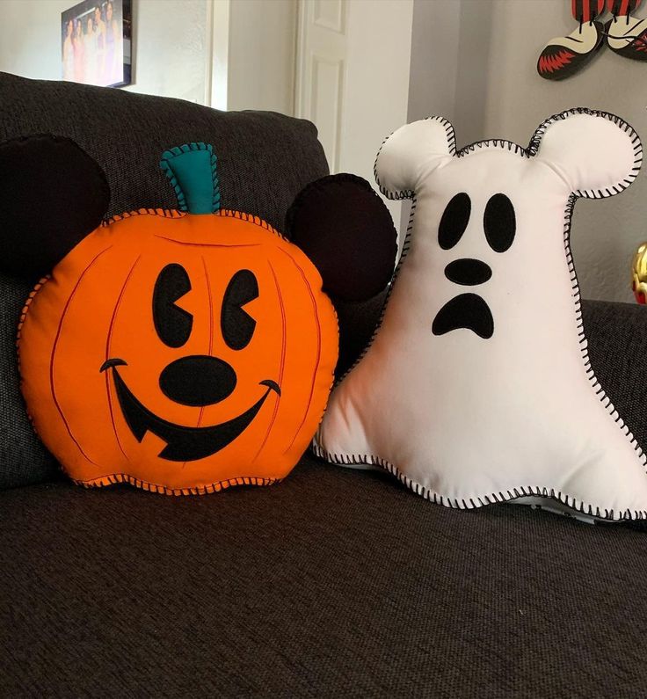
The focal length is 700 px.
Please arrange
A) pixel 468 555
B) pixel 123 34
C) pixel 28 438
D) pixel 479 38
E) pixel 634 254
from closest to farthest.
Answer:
pixel 468 555
pixel 28 438
pixel 634 254
pixel 479 38
pixel 123 34

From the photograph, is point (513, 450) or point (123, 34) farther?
point (123, 34)

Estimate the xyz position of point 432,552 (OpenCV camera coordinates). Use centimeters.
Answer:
(10, 18, 62)

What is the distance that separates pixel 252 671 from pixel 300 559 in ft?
0.49

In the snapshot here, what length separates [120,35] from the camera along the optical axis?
3.15m

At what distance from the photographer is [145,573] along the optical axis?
0.56 metres

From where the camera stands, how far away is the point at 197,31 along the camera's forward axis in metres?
2.64

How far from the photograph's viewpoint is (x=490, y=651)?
19.1 inches

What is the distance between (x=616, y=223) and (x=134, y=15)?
2270 millimetres

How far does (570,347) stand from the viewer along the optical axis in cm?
73

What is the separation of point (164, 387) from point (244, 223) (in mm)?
203

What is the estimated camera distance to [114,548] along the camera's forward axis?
61 cm

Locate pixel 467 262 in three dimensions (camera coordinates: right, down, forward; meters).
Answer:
(0.16, -0.09, 0.76)

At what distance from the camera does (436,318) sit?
77cm

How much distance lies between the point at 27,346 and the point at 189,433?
185 mm

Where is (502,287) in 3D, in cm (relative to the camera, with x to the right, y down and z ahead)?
(19, -6, 74)

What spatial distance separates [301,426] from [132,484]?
189 mm

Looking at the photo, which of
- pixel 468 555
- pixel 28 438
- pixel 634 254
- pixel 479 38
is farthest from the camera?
pixel 479 38

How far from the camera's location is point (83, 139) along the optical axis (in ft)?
2.60

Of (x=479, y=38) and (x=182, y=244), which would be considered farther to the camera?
(x=479, y=38)

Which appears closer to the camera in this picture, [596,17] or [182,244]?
[182,244]

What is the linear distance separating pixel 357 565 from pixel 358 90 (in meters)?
2.11

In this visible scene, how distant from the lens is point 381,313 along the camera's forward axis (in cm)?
86
